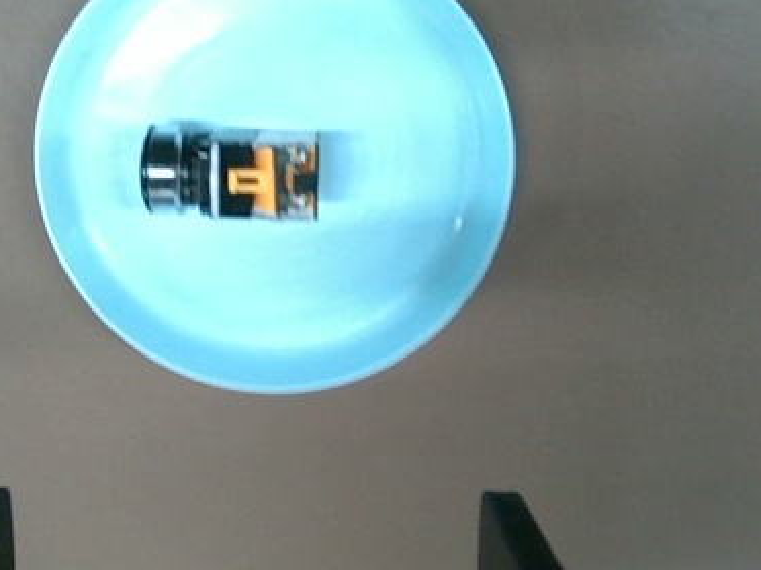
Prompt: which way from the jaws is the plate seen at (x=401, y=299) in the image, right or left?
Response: right

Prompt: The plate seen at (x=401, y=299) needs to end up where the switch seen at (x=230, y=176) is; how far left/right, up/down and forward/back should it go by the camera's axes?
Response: 2.7 inches left, 1.9 inches up, 1.7 inches back

